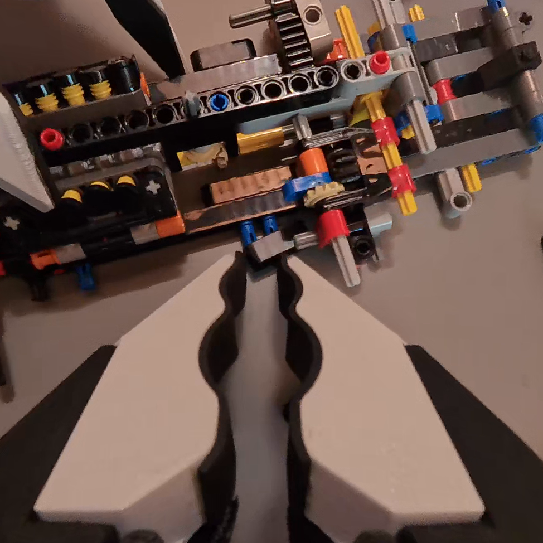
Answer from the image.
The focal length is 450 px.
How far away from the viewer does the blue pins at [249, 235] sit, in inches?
About 6.0 inches
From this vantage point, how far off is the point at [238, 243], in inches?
About 6.2 inches
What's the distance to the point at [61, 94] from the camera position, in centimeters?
About 13.6 centimeters
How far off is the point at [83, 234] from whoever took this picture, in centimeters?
About 13.6 centimeters
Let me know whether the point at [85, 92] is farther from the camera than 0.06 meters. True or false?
True
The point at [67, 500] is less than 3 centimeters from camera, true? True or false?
False
